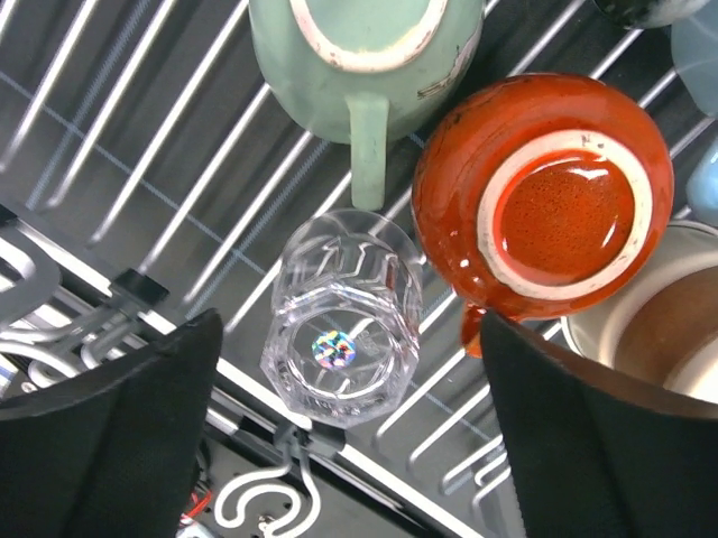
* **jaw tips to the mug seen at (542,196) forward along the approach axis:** 1.5 centimeters.
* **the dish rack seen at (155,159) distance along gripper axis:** 10.9 centimeters.
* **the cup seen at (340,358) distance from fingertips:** 1.7 centimeters.
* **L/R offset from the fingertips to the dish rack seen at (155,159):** Left 10.2 centimeters.
